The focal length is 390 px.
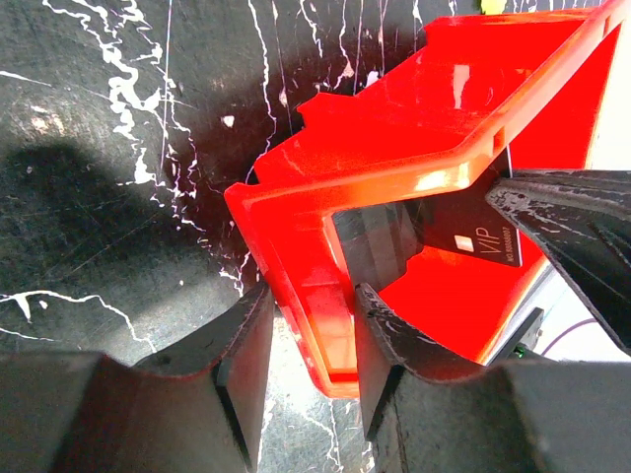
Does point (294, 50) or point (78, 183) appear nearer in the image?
point (78, 183)

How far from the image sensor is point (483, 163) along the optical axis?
0.101 meters

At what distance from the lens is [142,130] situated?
12.2 cm

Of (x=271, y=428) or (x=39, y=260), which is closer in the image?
(x=39, y=260)

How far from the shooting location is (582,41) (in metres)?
0.134

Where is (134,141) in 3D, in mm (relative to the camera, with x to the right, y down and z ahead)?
(-58, -31, 122)

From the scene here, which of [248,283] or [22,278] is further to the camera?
[248,283]

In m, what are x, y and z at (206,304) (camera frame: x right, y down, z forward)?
(-0.045, 0.027, 0.158)

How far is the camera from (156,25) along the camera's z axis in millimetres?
116

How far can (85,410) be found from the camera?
0.115 feet

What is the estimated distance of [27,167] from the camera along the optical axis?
104 millimetres

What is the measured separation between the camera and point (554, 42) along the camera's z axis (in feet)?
0.511

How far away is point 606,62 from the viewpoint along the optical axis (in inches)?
6.65

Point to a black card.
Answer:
[464, 233]

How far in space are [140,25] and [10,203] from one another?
0.063 m

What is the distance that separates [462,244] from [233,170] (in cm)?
12.0

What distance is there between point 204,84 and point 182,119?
0.57 inches

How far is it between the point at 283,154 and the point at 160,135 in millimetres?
42
